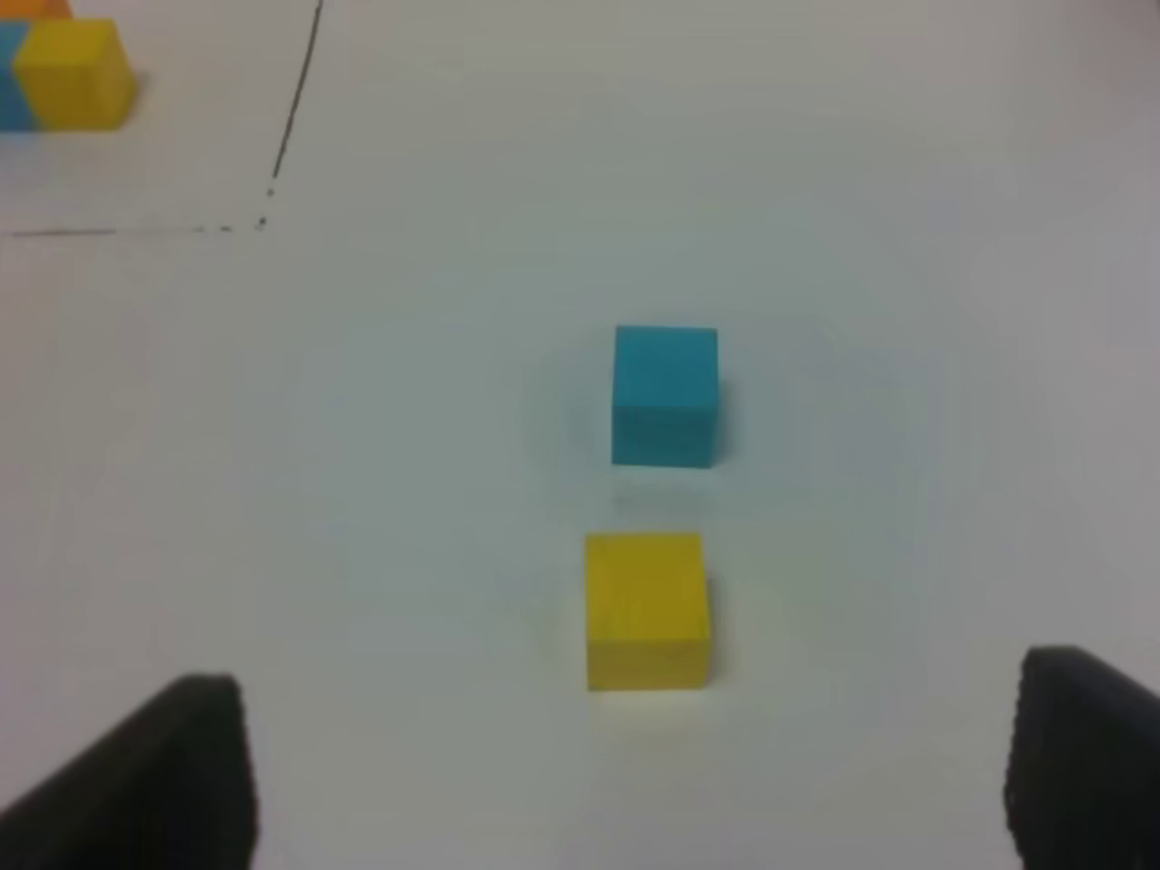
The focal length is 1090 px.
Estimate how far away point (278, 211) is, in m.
0.546
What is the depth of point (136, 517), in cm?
42.9
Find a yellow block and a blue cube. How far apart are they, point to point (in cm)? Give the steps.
Yellow block: at (649, 642), depth ≈ 35.4 cm
Blue cube: at (666, 390), depth ≈ 41.0 cm
Gap in the image plane ≈ 8.5 cm
Depth gap = 41.0 − 35.4 = 5.6 cm
Total distance = √(gap in the image plane² + depth gap²) = √(8.5² + 5.6²) = 10.2 cm
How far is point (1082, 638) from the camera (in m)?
0.378
